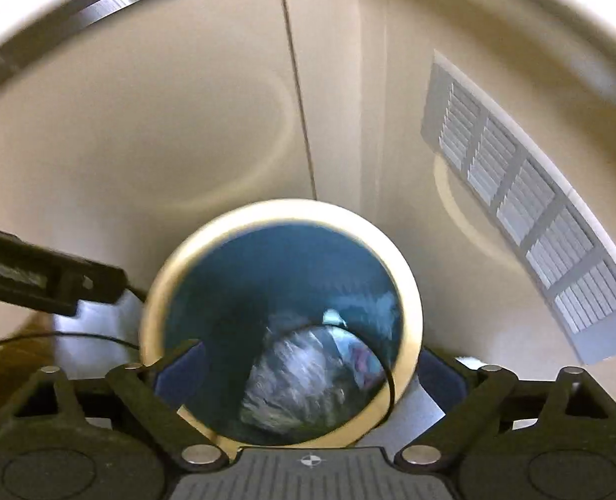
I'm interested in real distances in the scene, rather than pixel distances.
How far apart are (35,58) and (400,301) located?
39.3 centimetres

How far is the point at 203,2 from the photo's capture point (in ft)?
0.78

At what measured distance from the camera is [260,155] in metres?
0.41

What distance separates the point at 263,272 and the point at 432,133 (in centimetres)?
32.2

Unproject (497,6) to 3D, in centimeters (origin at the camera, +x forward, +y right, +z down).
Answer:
(15.2, 10.2, -13.4)

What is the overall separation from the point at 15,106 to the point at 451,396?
34.9 centimetres

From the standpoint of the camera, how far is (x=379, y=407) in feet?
1.02

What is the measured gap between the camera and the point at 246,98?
0.34m

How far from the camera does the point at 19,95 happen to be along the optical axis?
21.4 centimetres

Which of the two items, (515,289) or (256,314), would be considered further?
(256,314)

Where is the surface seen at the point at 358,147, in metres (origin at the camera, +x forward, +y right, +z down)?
(0.459, 0.063, -0.131)

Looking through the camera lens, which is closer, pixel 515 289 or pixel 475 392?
pixel 475 392

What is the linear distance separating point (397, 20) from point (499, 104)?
0.12 metres

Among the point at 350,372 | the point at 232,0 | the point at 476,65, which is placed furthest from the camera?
the point at 350,372

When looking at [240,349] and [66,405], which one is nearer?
[66,405]

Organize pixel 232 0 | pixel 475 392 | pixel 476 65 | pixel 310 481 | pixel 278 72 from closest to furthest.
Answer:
pixel 310 481, pixel 475 392, pixel 476 65, pixel 232 0, pixel 278 72

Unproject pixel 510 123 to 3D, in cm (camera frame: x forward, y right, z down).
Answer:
(19.6, 12.5, -7.9)

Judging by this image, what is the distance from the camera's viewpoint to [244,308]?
0.56 metres

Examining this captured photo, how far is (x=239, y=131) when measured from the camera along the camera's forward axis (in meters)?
0.36

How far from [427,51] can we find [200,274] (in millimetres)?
352

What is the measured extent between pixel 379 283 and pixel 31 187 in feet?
1.29

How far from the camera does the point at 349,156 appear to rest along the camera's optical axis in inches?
18.45

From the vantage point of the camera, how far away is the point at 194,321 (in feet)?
1.52
